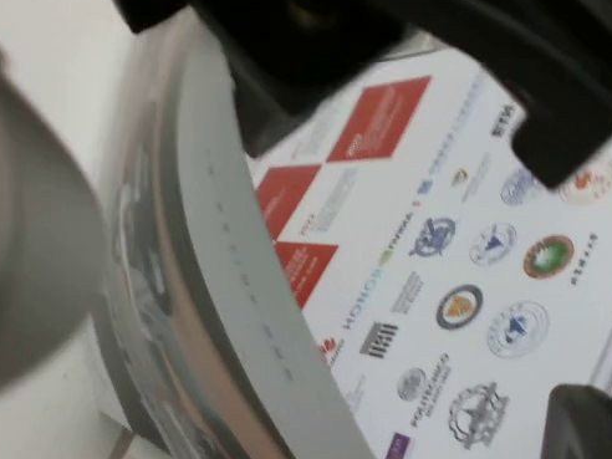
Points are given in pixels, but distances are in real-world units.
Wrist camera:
The vector from the spot at pixel (414, 458) to the spot at pixel (455, 18) has a length of 17 centimeters.
Between the spot at pixel (414, 458) and the spot at pixel (455, 18), the one that comes first in depth is the spot at pixel (455, 18).
The camera sees the spot at pixel (389, 64) at a depth of 38 centimeters.
Judging by eye, the spot at pixel (314, 127) is 40 centimeters from the camera.
The z-distance from the camera to the spot at pixel (396, 194) is 31 centimeters.
The 3D distance between the spot at pixel (396, 194) and the spot at pixel (366, 227) comes to 2 centimeters.
The distance from the spot at pixel (314, 127) to the spot at pixel (389, 64) is 5 centimeters.
